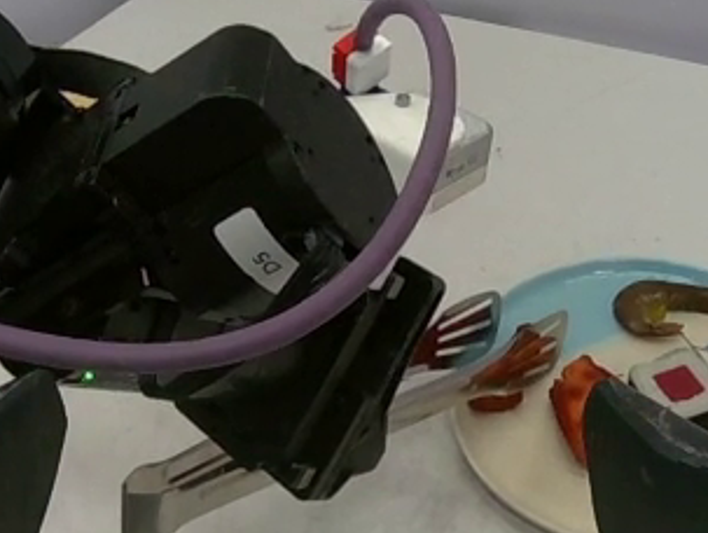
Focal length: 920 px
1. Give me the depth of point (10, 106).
That's 24.4 centimeters.
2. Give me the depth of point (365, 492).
That's 50.1 centimeters.
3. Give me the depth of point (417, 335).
That's 35.2 centimeters.
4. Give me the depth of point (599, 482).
That's 14.2 centimeters.
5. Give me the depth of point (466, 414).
That's 51.9 centimeters.
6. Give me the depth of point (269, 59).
That's 22.8 centimeters.
